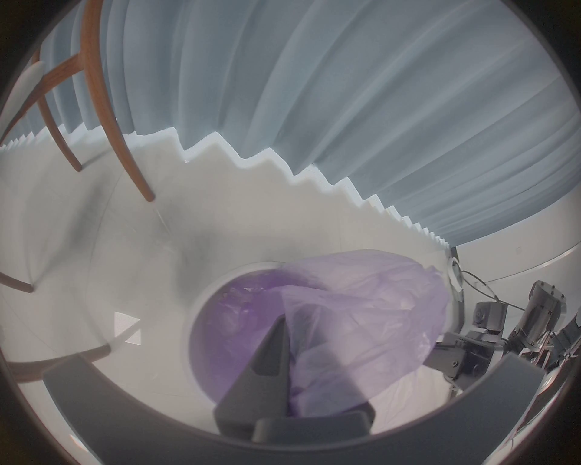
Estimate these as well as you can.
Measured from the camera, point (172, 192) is 15.0 in away.
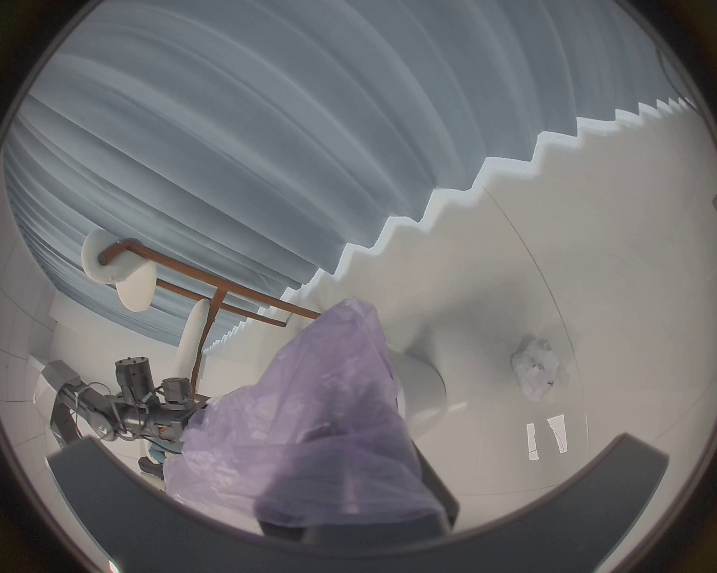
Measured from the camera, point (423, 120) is 13.4 in away.
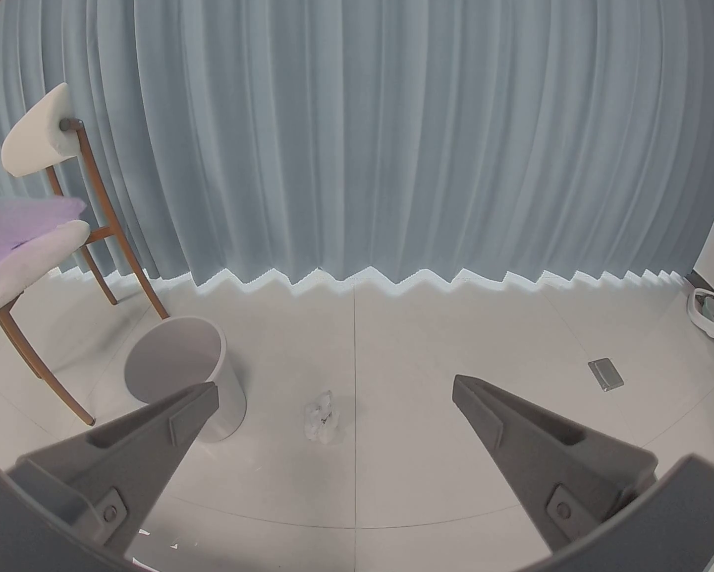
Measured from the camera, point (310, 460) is 19.8 in away.
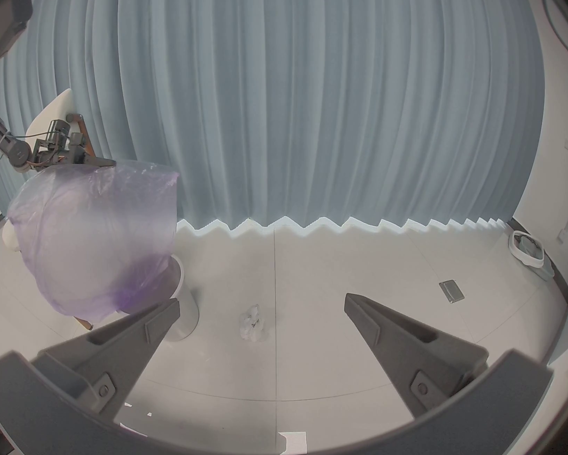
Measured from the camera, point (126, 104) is 18.6 in away.
